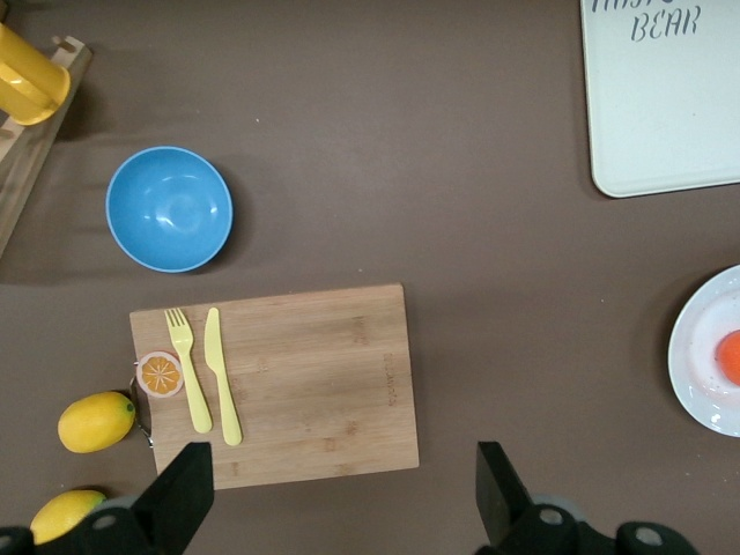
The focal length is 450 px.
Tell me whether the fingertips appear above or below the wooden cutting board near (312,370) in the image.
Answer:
In the image, the fingertips are below the wooden cutting board near (312,370).
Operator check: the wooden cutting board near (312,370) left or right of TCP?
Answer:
I'd say left.
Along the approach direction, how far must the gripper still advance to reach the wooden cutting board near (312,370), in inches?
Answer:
14.9 inches forward.
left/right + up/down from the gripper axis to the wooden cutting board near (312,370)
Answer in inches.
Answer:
You'd move 2.6 inches left and 3.1 inches down.
